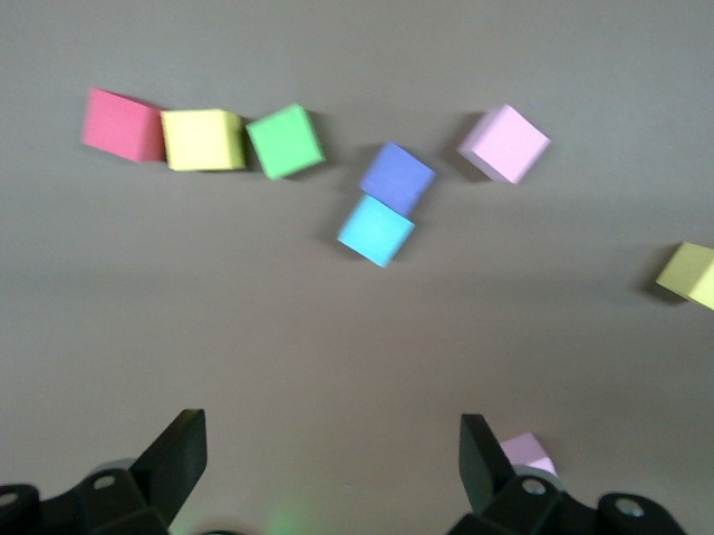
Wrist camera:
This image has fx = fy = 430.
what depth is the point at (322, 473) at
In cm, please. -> That's 63.8 centimeters.
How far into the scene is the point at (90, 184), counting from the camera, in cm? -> 52.2 centimeters.
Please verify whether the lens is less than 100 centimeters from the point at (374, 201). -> yes
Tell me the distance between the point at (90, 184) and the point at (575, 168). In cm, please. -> Just about 59.3 centimeters.
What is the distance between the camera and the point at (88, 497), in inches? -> I'd estimate 3.9 inches.
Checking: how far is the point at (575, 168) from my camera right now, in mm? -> Maybe 530 millimeters.
